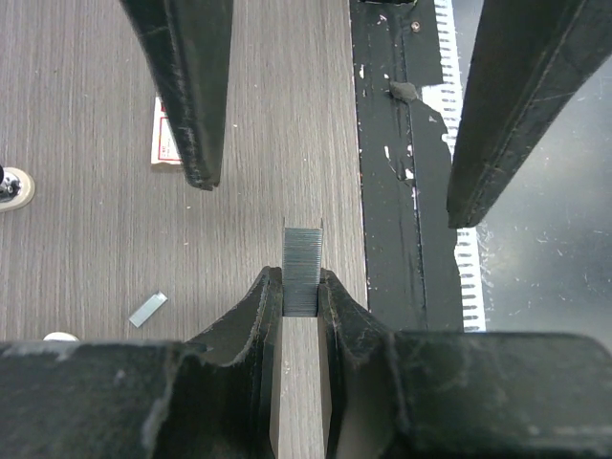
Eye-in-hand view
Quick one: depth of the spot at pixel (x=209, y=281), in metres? ~0.349 m.
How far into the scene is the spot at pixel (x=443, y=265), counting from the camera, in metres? ~0.395 m.
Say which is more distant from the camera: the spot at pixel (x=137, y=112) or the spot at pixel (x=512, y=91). The spot at pixel (x=137, y=112).
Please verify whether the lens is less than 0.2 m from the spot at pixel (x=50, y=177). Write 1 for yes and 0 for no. 0
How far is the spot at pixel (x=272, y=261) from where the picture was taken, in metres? ~0.363 m.
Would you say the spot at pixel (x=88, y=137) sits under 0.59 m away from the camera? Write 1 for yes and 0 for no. 1
